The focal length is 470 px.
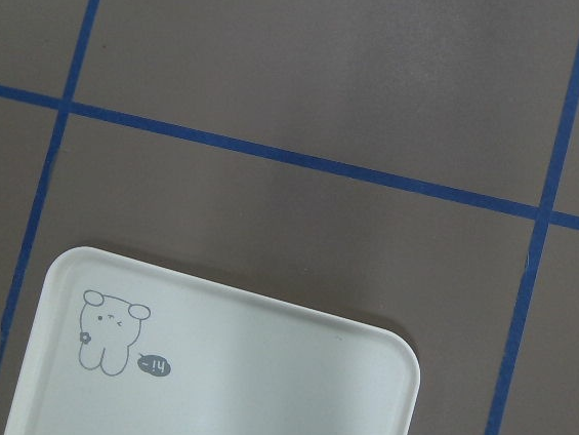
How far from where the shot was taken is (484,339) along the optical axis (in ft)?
1.16

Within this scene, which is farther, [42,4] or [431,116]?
[42,4]

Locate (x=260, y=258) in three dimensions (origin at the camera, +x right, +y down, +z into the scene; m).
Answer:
(-0.023, 0.033, 0.383)

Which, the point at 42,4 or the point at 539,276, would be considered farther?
the point at 42,4

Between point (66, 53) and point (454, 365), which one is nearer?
point (454, 365)

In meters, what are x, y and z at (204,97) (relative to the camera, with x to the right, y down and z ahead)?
(-0.071, -0.100, 0.399)

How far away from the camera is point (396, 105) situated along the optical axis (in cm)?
37.6

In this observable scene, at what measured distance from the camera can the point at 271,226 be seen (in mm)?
383

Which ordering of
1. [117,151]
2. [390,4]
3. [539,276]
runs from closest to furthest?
[539,276], [390,4], [117,151]

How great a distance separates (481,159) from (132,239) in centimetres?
28.9

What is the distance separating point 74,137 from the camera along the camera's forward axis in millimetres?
413

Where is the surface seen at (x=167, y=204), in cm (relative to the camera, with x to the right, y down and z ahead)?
(-10.1, -1.1, 39.7)

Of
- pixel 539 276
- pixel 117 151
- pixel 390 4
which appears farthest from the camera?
pixel 117 151

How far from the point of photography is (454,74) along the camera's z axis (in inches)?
14.59

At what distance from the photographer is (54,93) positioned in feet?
1.37

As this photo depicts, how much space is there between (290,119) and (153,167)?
0.12 metres

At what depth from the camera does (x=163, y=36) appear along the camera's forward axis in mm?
407

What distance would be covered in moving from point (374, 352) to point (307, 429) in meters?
0.08

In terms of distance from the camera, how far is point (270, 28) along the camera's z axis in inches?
15.54

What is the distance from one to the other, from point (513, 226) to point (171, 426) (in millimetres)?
313

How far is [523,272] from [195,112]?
0.29 meters

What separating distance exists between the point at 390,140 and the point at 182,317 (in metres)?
0.22

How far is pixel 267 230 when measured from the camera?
384 millimetres
